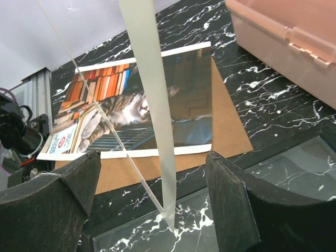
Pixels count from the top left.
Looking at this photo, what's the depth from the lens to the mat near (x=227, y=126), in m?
Roughly 0.424 metres from the viewpoint.
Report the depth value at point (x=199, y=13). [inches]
Around 25.4 inches.
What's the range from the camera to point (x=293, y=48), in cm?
The camera is 34.8 centimetres from point (x=293, y=48).
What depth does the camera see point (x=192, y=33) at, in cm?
Roughly 60.6 centimetres.
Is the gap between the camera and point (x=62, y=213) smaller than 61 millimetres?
nope
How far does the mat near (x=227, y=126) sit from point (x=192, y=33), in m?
Just about 0.309 metres.
